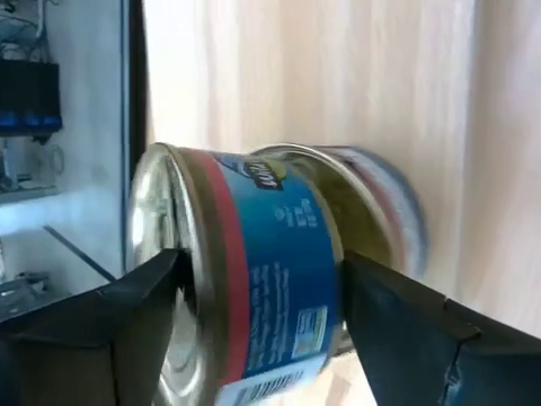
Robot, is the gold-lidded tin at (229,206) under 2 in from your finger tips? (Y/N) Y.
